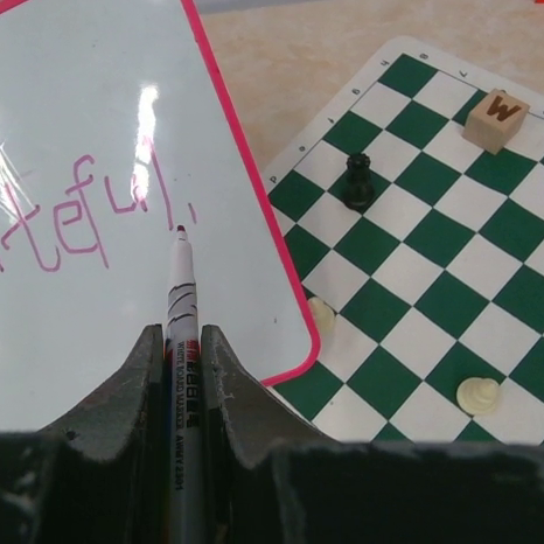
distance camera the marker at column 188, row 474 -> The range from the camera to the marker at column 188, row 474 is 10.6 centimeters.
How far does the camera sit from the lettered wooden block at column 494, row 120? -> The lettered wooden block at column 494, row 120 has a depth from the camera of 36.9 centimeters.
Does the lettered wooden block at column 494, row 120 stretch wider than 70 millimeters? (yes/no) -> No
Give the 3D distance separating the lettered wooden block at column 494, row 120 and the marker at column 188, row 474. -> Taking depth into account, the lettered wooden block at column 494, row 120 and the marker at column 188, row 474 are 37.4 centimeters apart.
